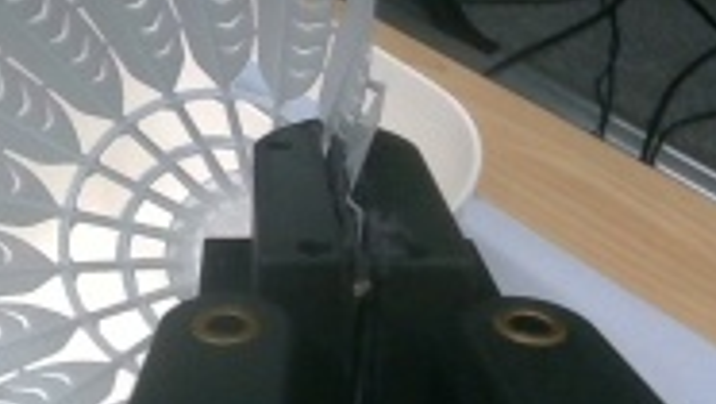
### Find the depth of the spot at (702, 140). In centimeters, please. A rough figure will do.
It's 137 cm away.

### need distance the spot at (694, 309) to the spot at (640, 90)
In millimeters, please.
approx 1105 mm

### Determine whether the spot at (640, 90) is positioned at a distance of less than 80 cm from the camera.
nope

